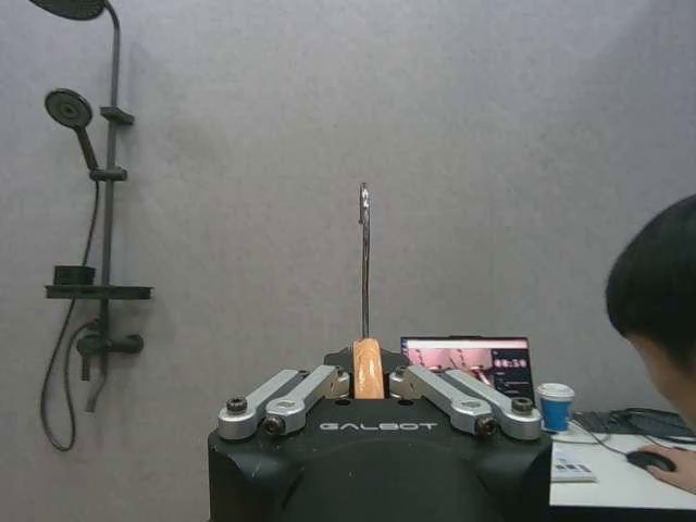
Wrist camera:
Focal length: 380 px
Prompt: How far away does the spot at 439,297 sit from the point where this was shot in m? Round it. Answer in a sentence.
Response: The scene depth at the spot at 439,297 is 1.08 metres.

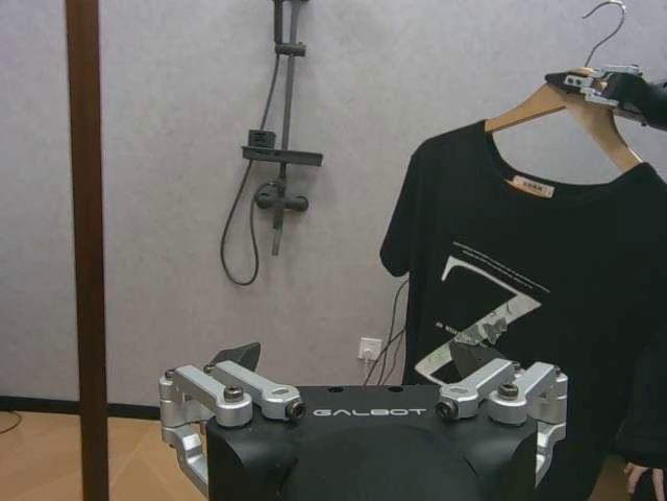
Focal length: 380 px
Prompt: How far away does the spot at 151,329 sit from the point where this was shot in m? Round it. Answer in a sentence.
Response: The scene depth at the spot at 151,329 is 1.41 metres.

